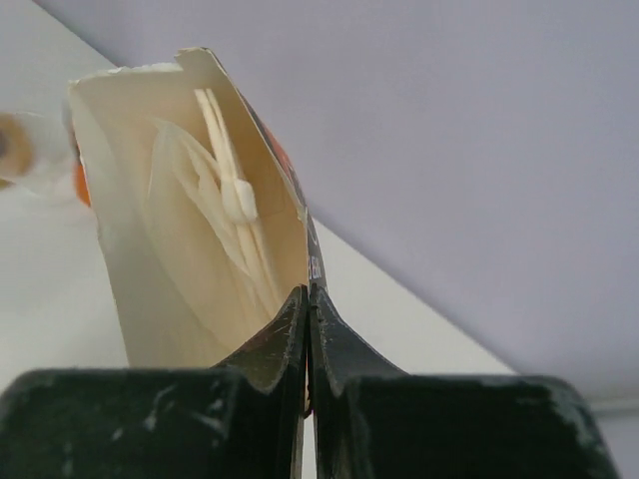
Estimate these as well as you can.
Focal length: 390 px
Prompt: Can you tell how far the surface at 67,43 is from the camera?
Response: 23.9 inches

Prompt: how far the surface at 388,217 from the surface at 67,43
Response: 22.4 inches

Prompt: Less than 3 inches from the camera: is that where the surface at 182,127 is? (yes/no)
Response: no

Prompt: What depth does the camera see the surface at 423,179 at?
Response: 18.7 inches

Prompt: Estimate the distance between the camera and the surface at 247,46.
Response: 18.9 inches

